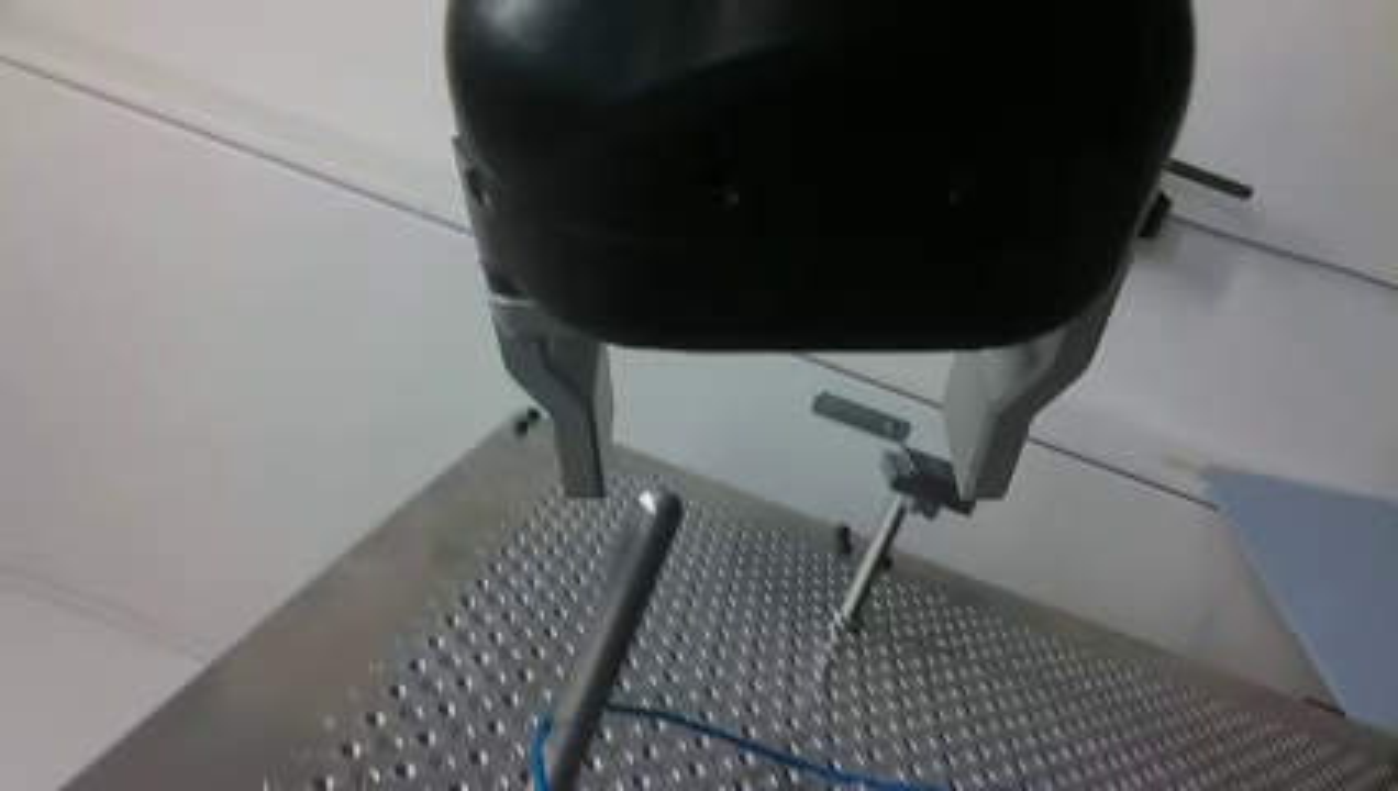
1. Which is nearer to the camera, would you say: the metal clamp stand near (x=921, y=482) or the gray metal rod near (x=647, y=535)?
the gray metal rod
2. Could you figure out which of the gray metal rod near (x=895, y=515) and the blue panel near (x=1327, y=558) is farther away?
the blue panel
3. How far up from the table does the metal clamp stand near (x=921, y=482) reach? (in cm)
~11.5 cm
